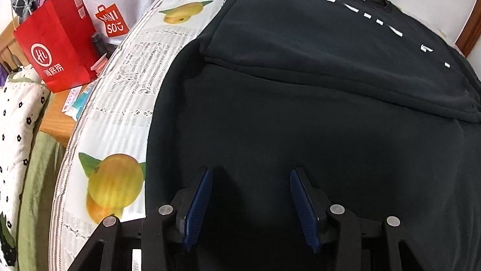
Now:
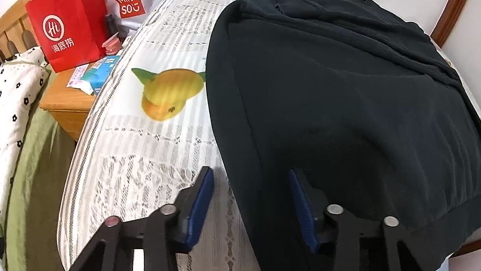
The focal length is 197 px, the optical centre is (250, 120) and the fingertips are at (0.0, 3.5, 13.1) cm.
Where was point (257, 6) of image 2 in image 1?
[224, 46]
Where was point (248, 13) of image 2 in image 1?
[211, 56]
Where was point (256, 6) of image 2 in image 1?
[223, 46]
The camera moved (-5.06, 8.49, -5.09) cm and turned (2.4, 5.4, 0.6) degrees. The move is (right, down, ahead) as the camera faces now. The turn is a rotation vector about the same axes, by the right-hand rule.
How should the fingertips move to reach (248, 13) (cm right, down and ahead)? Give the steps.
In image 1: (211, 56)
Lens distortion: large, but it has little effect on this depth
With the camera's turn undone = (211, 56) rotated by (-2.4, -5.4, -0.6) degrees = (191, 64)
Parallax in x = 191 - 248 = -57 px
Pixels from centre = 191 - 250 = -59 px
Depth = (focal length * move right - pixels from centre * move ahead) / parallax = (197 * (-5.06) - (-59) * (-5.09)) / (-57) = (-996.82 - 300.31) / (-57) = -1297.13 / (-57) = 22.8 cm
Right of the camera: about -0.3 cm
Down from the camera: about -13.8 cm
Offset = (right, down, depth) - fingertips = (-0.3, -13.8, 22.8) - (0.0, 3.5, 13.1) = (-0.3, -17.3, 9.7) cm
Would closing now pinch that exact spot? no
